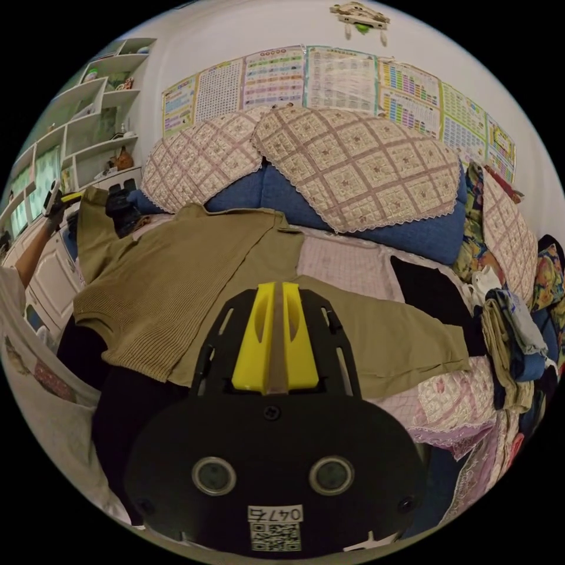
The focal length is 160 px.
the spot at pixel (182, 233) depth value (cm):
77.7
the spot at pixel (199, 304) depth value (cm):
45.5
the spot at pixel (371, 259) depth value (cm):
71.2
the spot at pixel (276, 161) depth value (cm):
82.2
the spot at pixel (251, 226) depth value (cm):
85.2
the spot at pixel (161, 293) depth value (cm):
47.1
